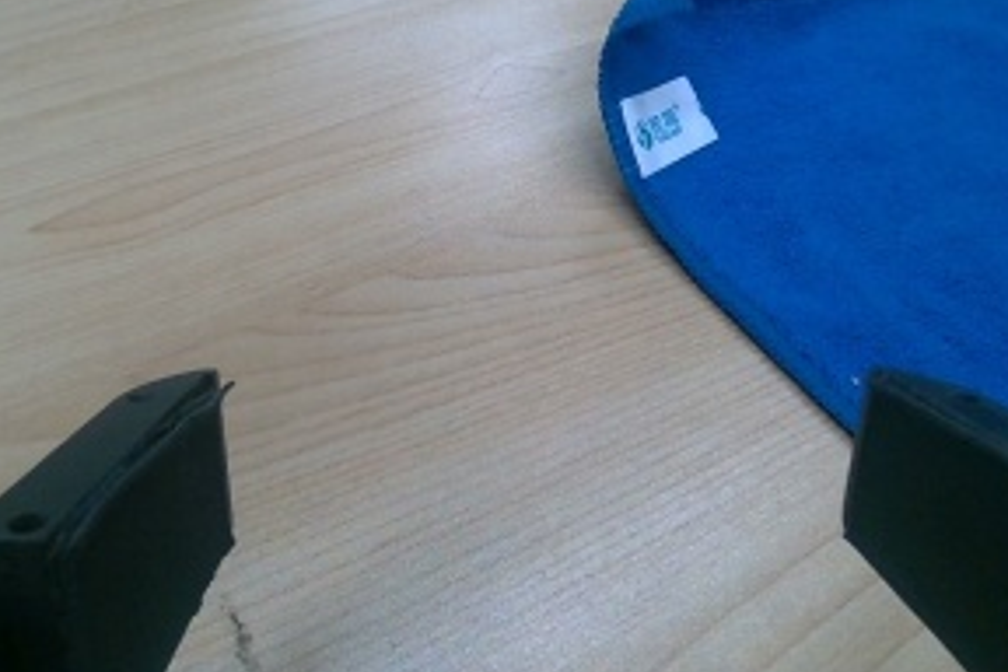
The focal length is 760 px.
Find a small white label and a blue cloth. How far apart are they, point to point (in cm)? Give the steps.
Small white label: pixel (670, 127), depth ≈ 20.7 cm
Blue cloth: pixel (925, 215), depth ≈ 20.2 cm
Difference in the image plane ≈ 7.2 cm
Depth difference = 20.7 - 20.2 = 0.5 cm
Distance = √(difference in the image plane² + depth difference²) = √(7.2² + 0.5²) = 7.2 cm
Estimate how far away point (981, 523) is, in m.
0.076
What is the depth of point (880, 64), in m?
0.243
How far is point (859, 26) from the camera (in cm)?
25.6
